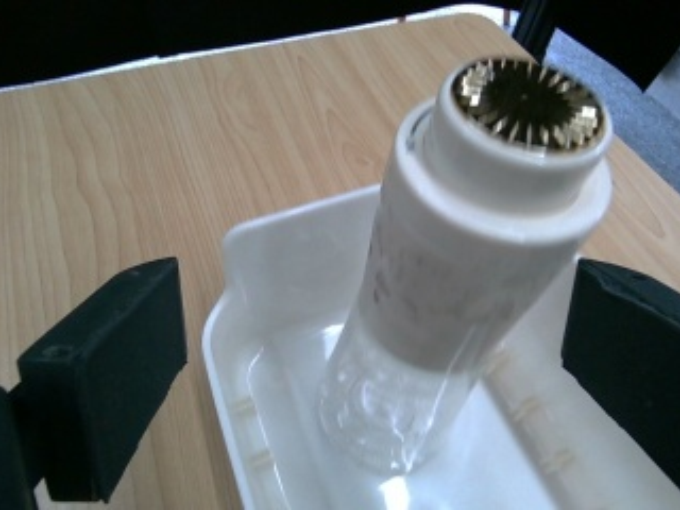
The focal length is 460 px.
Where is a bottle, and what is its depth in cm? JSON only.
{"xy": [498, 185], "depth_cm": 8.1}
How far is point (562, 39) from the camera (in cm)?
166.0
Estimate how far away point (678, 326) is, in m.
0.070
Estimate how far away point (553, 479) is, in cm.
20.9
